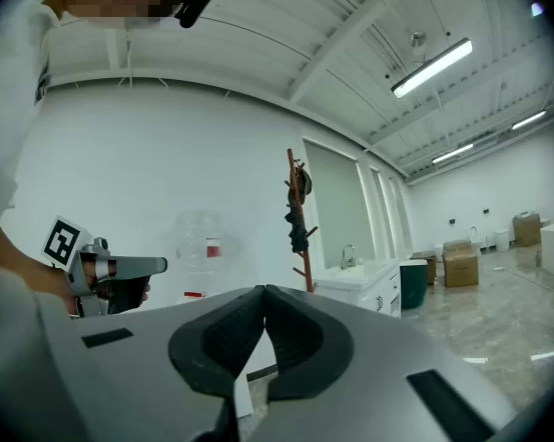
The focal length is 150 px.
<question>Say which is more distant from the camera: the coat stand @ column 308, row 271 or point column 208, row 105.</question>
<answer>Point column 208, row 105</answer>
<question>Need to know how much deeper point column 294, row 155 is than point column 179, row 147.</question>
<answer>23.5 inches</answer>
<question>Tell me by how much point column 366, row 126 is farther from the camera than point column 232, row 171.</question>
<answer>37.8 inches</answer>
<question>Given point column 261, row 214 and point column 277, row 162, return the one closer to the camera.</question>
<answer>Point column 261, row 214</answer>
